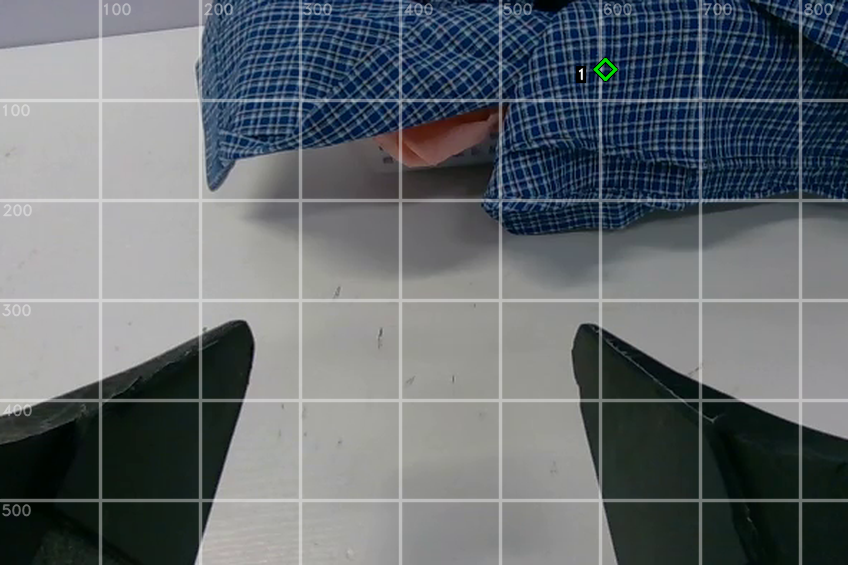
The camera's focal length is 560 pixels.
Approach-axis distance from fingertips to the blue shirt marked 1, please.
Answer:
5.0 inches
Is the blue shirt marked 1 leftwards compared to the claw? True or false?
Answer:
False
